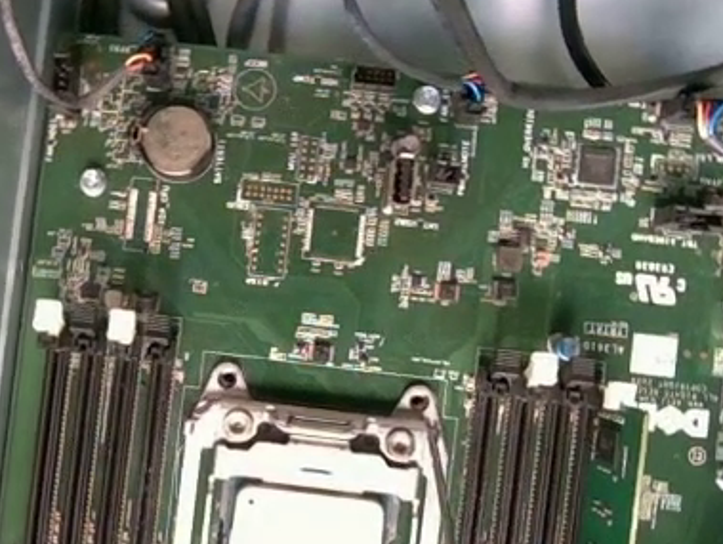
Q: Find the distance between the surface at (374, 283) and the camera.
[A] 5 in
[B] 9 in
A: B
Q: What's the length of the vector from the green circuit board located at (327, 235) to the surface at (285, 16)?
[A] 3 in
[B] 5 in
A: A
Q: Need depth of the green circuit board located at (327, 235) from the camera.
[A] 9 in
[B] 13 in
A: A
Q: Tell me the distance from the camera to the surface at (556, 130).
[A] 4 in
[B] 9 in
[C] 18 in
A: B
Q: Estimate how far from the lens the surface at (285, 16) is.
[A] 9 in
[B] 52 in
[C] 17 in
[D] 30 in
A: A
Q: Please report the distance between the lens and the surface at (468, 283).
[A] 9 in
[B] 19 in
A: A
